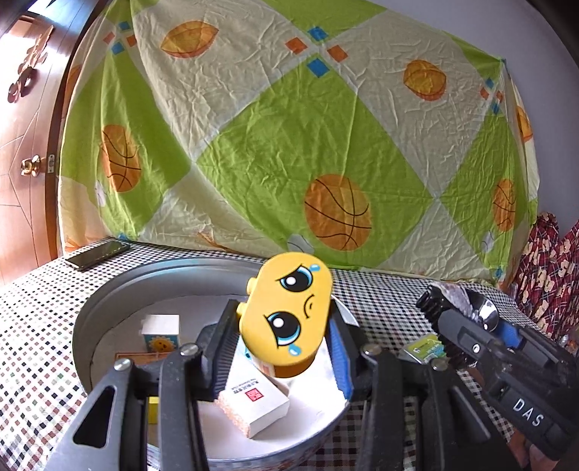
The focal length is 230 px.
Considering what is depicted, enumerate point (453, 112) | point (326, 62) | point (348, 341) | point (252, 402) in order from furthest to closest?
point (453, 112), point (326, 62), point (252, 402), point (348, 341)

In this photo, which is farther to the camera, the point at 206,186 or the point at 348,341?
the point at 206,186

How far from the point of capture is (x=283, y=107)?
410 mm

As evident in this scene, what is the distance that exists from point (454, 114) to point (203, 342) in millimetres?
667

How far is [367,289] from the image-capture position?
0.44 meters

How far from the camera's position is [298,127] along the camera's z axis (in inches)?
16.57

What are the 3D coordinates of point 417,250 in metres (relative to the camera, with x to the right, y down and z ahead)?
(0.313, 0.033, 0.504)

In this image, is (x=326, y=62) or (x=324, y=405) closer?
(x=324, y=405)

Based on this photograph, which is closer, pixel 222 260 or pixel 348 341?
pixel 348 341

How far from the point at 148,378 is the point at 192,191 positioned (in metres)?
0.46

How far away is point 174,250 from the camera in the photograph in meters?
0.48

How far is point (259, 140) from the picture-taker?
42.7 centimetres

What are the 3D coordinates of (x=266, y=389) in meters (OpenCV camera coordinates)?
(-0.017, 0.118, 0.150)

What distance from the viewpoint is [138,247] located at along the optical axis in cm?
45.8

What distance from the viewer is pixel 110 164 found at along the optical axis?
0.40 meters

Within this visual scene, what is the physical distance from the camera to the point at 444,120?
1.386 feet

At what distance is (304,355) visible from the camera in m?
0.09

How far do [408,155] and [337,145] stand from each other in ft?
0.54

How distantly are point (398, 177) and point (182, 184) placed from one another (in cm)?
46.8

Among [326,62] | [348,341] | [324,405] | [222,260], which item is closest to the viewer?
[348,341]

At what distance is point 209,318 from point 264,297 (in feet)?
0.65

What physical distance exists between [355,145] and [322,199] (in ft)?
0.44

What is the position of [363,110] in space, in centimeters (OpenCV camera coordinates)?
(15.4, -26.2, 41.7)
